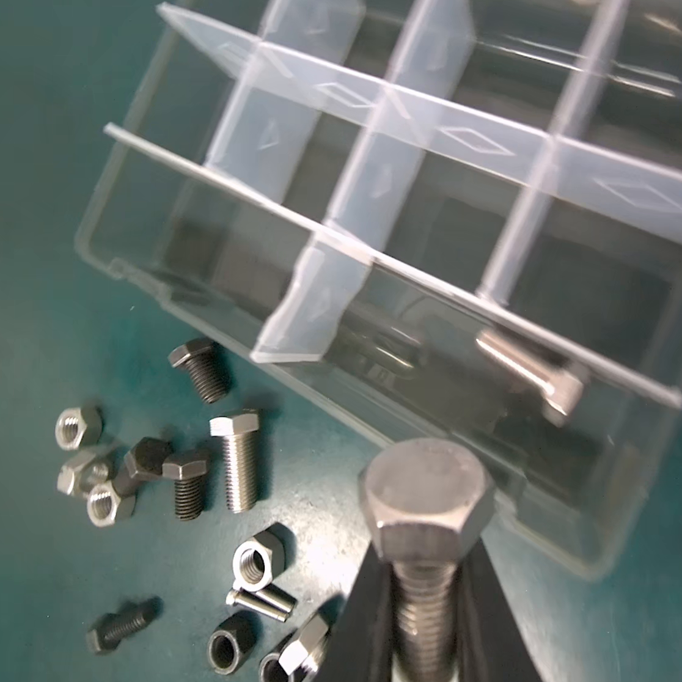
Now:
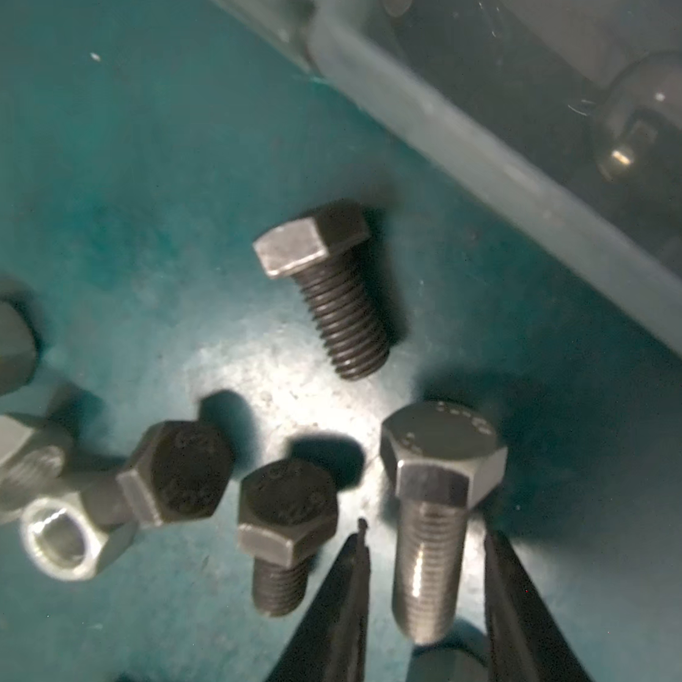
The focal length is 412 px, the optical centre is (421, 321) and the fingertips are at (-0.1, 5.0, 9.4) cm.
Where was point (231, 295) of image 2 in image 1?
[174, 386]
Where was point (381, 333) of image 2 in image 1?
[219, 384]
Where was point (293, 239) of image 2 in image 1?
[179, 352]
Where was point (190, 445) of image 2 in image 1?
[153, 446]
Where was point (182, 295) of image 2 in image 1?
[156, 390]
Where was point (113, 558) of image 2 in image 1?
[123, 516]
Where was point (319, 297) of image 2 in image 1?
[192, 371]
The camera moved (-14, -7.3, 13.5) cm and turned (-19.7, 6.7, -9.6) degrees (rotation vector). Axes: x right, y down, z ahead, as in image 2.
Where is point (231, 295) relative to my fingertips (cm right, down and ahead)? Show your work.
Match in image 1: (174, 386)
Lens distortion: small
Corrected for the turn = (174, 386) rotated by (19.7, -6.7, 9.6) degrees = (100, 191)
Shift in x = 100 - 231 = -131 px
Pixels from centre = 100 - 421 = -321 px
Depth = (focal length · move right - pixels from centre · move ahead) / shift = (412 · (-14) - (-321) · 13.5) / (-131) = (-5768 - (-4333.5)) / (-131) = -1434.5 / (-131) = 11.0 cm
Right of the camera = (x - centre x) · depth / focal length = (231 - 421) · 11.0 / 412 = -5.1 cm
Down from the camera = (y - centre y) · depth / focal length = (295 - 321) · 11.0 / 412 = -0.7 cm
Offset = (right, down, depth) - fingertips = (-5.1, -0.7, 11.0) - (-0.1, 5.0, 9.4) = (-5.0, -5.7, 1.6) cm
Between the fingers? no
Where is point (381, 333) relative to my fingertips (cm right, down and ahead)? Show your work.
Match in image 1: (219, 384)
Lens distortion: small
Corrected for the turn = (219, 384) rotated by (19.7, -6.7, 9.6) degrees = (154, 198)
Shift in x = 154 - 381 = -227 px
Pixels from centre = 154 - 421 = -267 px
Depth = (focal length · move right - pixels from centre · move ahead) / shift = (412 · (-14) - (-267) · 13.5) / (-227) = (-5768 - (-3604.5)) / (-227) = -2163.5 / (-227) = 9.5 cm
Right of the camera = (x - centre x) · depth / focal length = (381 - 421) · 9.5 / 412 = -0.9 cm
Down from the camera = (y - centre y) · depth / focal length = (333 - 321) · 9.5 / 412 = 0.3 cm
Offset = (right, down, depth) - fingertips = (-0.9, 0.3, 9.5) - (-0.1, 5.0, 9.4) = (-0.8, -4.7, 0.1) cm
Between the fingers? no
